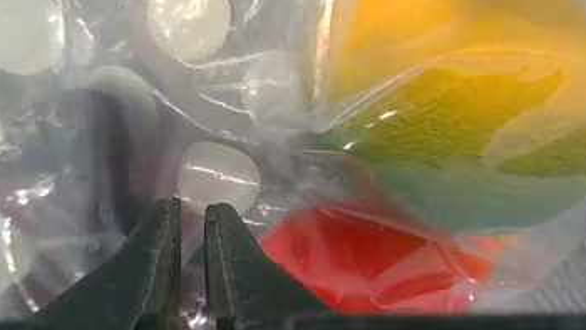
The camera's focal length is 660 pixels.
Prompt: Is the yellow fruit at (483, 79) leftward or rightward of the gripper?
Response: right

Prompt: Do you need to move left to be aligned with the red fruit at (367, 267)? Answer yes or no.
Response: no

